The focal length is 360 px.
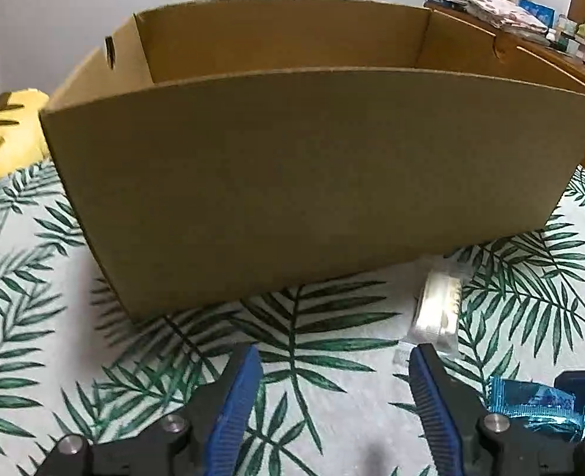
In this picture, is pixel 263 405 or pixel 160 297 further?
pixel 160 297

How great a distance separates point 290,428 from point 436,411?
0.282ft

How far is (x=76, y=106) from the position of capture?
3.88 inches

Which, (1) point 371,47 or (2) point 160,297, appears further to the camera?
(1) point 371,47

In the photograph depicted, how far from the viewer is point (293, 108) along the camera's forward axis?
0.402 feet

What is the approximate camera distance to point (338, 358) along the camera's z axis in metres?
0.171

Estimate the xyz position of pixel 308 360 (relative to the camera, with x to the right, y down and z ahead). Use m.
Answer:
(0.007, 0.060, 0.171)

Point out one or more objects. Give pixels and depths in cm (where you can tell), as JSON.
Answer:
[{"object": "pale snack", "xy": [438, 306], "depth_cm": 17.6}, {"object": "open cardboard box", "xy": [316, 173], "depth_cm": 14.7}, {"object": "palm-leaf cloth", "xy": [14, 351]}]

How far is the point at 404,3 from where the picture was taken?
1.772 meters

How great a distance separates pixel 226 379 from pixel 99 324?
0.406 ft

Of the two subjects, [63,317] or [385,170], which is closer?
[385,170]

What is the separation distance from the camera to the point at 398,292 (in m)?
0.201

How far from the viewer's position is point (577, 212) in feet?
0.871

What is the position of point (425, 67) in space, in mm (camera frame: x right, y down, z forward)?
(139, -189, 346)

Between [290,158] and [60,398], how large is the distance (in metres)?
0.164

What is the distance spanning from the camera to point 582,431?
115 millimetres

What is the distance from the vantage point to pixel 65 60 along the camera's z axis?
1451 millimetres

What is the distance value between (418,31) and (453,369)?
1.120 feet
